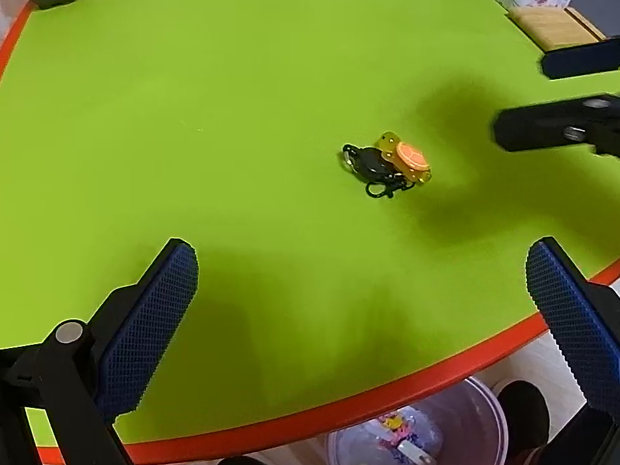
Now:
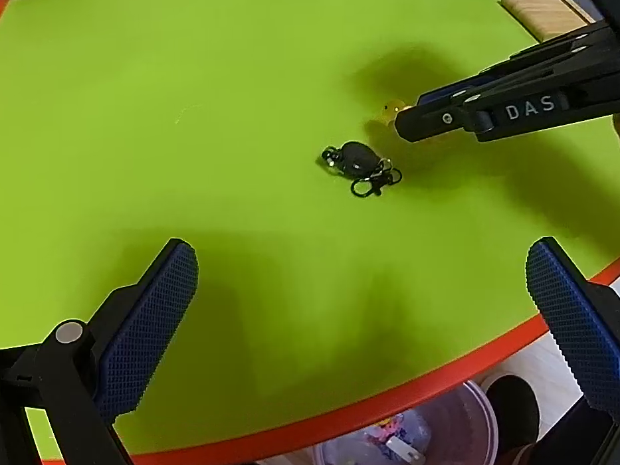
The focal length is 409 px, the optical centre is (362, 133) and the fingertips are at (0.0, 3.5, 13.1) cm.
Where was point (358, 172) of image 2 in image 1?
[373, 175]
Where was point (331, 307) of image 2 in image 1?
[335, 317]
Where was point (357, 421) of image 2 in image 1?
[354, 414]
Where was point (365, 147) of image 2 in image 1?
[379, 153]
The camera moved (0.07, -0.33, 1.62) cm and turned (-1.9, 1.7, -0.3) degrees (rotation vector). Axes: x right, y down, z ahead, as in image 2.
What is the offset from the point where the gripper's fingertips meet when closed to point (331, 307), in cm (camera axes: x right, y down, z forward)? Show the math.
Same point in image 1: (335, 317)
Lens distortion: too large to triangulate
Depth ≈ 19.3 cm
Right of the camera ≈ -1.6 cm
Down from the camera ≈ 8.8 cm
From the fingertips = (right, down, depth) - fingertips = (-1.6, 8.8, 19.3) - (0.0, 3.5, 13.1) = (-1.6, 5.3, 6.2) cm
If I closed now, would that point be between the fingertips? no
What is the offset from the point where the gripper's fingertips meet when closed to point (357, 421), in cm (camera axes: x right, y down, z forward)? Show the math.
Same point in image 1: (354, 414)
Lens distortion: too large to triangulate
Depth ≈ 15.6 cm
Right of the camera ≈ -0.3 cm
Down from the camera ≈ 13.4 cm
From the fingertips = (right, down, depth) - fingertips = (-0.3, 13.4, 15.6) - (0.0, 3.5, 13.1) = (-0.3, 9.9, 2.5) cm
If I closed now, would that point be between the fingertips? no
